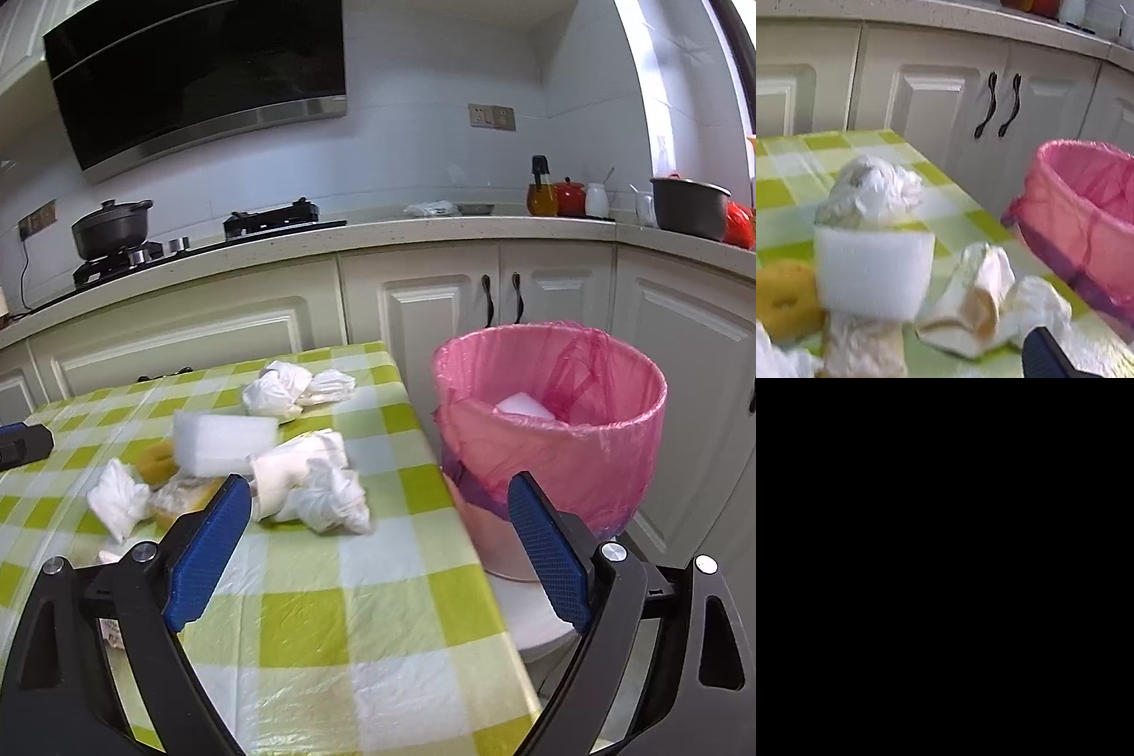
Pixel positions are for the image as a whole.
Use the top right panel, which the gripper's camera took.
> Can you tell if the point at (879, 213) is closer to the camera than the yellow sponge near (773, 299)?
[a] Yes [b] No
[b]
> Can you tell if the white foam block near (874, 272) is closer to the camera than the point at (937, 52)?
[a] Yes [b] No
[a]
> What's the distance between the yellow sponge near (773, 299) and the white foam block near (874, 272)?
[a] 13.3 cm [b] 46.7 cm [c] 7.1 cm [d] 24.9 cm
[c]
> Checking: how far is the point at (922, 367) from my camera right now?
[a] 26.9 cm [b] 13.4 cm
[a]
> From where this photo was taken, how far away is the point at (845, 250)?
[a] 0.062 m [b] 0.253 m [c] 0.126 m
[b]
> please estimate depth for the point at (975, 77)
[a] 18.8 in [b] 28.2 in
[b]
